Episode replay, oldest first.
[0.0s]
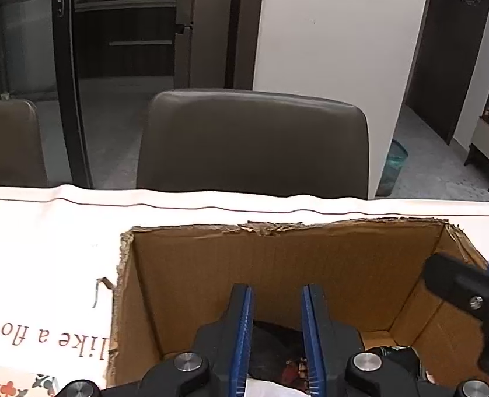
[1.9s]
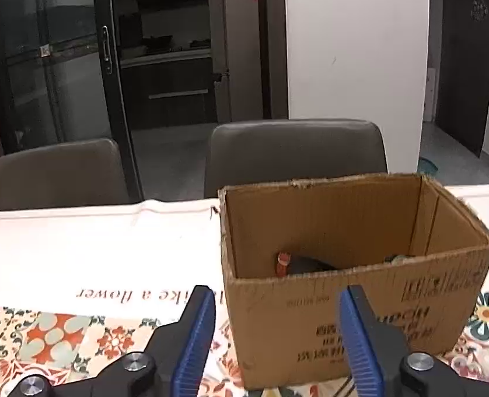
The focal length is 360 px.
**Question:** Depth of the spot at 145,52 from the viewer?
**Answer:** 330.3 cm

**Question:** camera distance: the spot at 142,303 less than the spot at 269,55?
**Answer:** yes

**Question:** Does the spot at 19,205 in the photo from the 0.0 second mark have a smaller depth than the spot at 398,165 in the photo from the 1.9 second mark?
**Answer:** yes

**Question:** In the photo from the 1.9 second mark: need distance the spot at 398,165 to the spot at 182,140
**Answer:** 213.9 cm

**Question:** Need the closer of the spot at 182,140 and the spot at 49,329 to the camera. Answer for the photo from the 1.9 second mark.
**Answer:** the spot at 49,329

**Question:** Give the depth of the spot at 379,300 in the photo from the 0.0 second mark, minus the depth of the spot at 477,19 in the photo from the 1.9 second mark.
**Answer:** -200.9 cm

